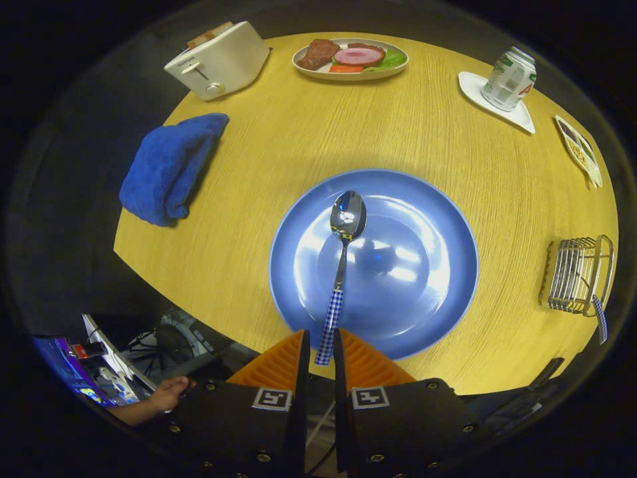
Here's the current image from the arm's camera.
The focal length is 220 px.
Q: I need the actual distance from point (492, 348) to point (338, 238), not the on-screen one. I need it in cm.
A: 24.8
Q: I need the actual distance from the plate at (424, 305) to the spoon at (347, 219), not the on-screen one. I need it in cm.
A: 12.6
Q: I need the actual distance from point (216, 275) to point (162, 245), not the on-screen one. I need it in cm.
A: 13.4
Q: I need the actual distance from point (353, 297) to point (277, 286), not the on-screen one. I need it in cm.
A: 7.7
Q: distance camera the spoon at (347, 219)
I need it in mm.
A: 203
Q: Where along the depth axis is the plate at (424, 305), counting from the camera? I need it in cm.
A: 19.0
